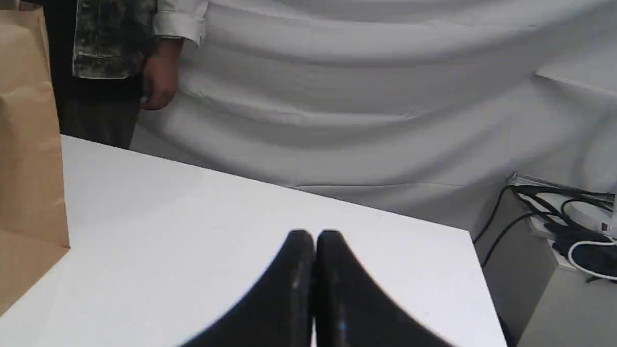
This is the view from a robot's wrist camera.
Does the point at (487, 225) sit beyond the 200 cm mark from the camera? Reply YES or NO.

NO

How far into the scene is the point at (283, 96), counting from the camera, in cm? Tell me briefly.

Approximately 124 cm.

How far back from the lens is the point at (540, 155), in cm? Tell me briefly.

Maybe 138 cm.

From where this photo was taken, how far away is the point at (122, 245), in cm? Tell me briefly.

Maybe 58 cm.

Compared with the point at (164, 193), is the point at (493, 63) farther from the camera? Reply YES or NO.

YES

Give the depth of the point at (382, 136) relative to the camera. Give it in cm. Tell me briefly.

It's roughly 133 cm from the lens.

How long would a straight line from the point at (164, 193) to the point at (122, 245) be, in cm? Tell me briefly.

Best guess: 13 cm.

